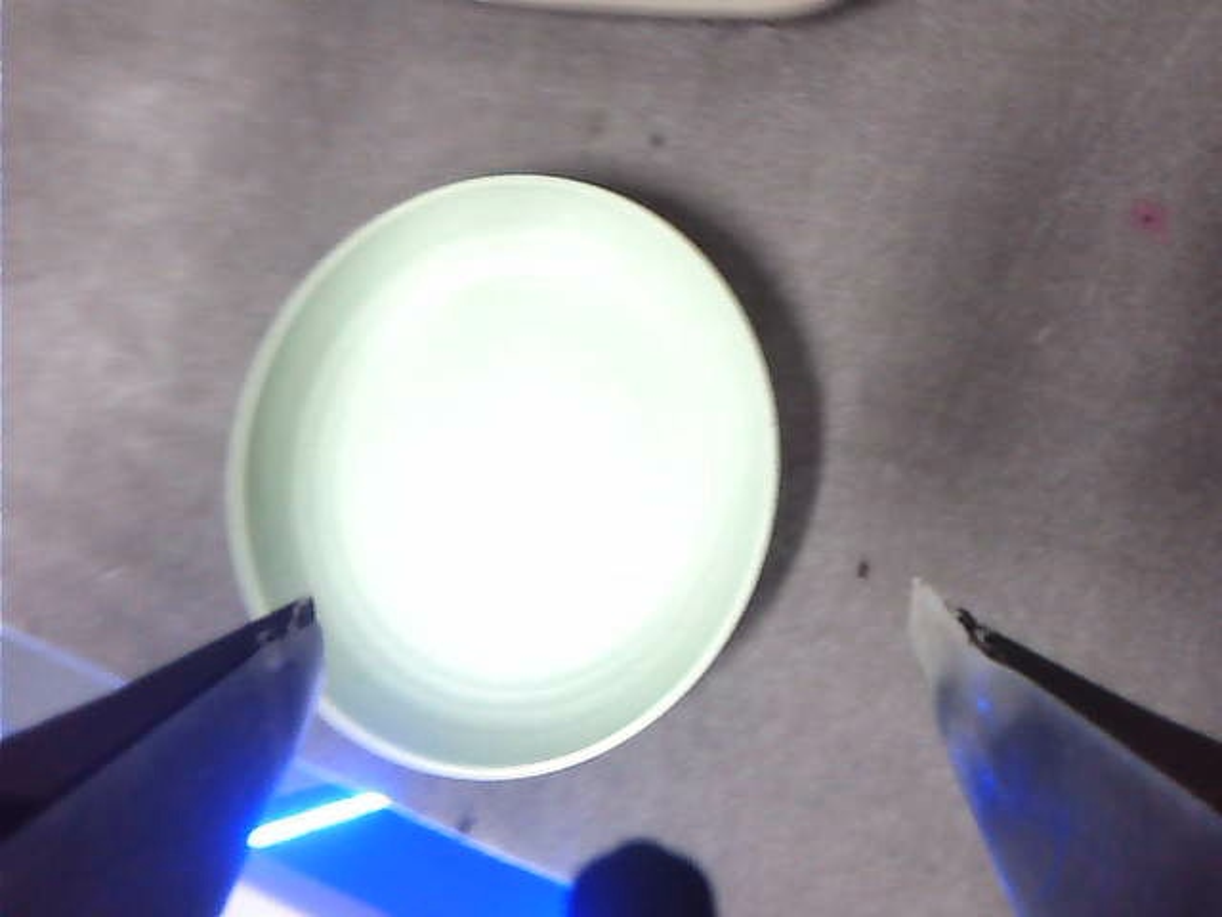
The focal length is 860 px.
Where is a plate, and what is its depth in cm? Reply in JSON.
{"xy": [287, 363], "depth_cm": 31.6}
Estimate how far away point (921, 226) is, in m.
0.28
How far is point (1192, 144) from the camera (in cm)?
25.5
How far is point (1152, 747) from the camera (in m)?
0.09
